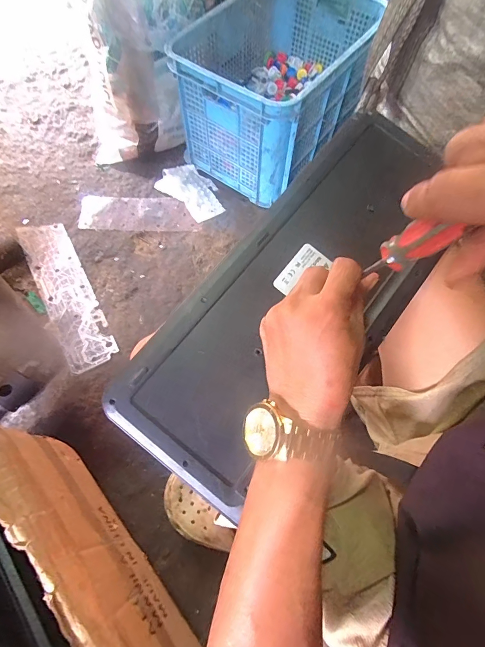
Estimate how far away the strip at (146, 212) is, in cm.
97.2
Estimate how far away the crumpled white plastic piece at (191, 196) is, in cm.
100.3
